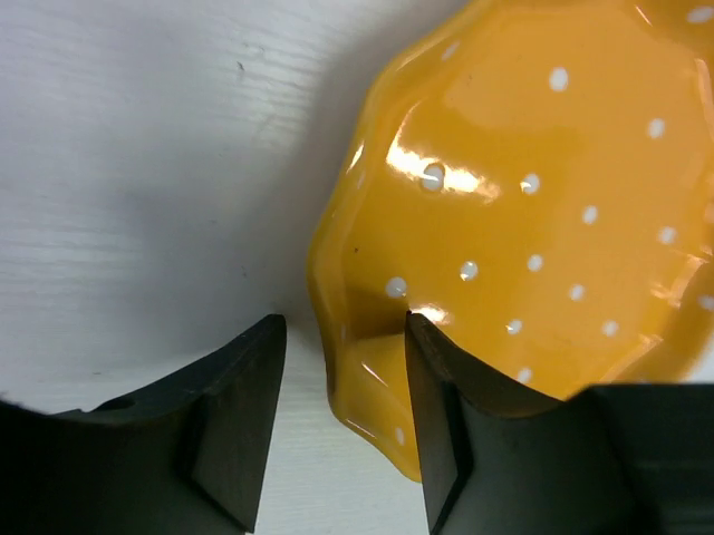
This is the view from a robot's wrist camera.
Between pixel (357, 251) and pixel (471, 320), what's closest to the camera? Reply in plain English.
Pixel (357, 251), it seems.
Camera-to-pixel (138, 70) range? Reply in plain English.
Its depth is about 107 mm.
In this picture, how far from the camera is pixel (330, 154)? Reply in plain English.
The depth is 131 mm.
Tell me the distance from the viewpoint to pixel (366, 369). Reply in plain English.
Pixel (366, 369) sits about 151 mm away.
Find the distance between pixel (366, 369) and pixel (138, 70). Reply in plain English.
~110 mm
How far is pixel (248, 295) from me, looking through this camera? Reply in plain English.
Roughly 141 mm.
